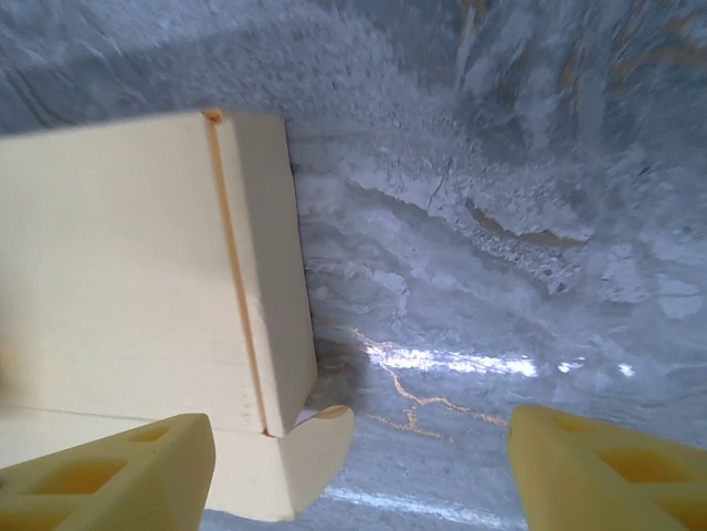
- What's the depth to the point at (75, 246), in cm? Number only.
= 13.9
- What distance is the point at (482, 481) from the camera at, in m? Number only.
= 0.174
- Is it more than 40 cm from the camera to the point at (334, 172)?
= No
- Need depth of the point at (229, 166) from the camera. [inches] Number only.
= 4.7
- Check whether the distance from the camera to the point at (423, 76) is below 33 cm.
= Yes
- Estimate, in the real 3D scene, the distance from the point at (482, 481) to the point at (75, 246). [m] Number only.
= 0.174
